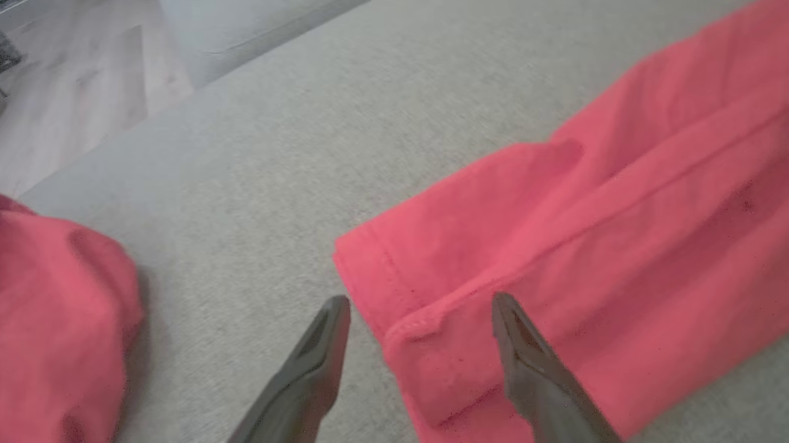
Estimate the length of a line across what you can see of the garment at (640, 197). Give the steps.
Real span ~ 12.1 cm
Edge pixels: (587, 106), (737, 362)
Span in the image = sqrt((737 - 587)**2 + (362 - 106)**2) = 297 px
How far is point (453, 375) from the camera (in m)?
0.120
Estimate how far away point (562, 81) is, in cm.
20.3
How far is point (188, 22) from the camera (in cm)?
52.2
